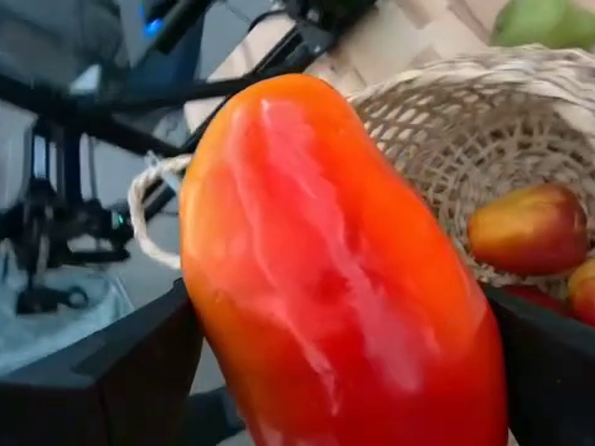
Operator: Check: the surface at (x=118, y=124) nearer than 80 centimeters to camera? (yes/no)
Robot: Yes
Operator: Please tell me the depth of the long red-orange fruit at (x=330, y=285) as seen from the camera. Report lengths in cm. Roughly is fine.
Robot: 7 centimeters
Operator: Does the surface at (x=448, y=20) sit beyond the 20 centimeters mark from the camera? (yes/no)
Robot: Yes
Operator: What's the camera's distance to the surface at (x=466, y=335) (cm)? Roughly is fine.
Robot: 8 centimeters
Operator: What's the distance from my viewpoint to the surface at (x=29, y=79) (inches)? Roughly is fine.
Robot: 21 inches
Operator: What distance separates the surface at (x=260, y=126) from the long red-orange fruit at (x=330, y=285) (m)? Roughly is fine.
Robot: 0.04 meters
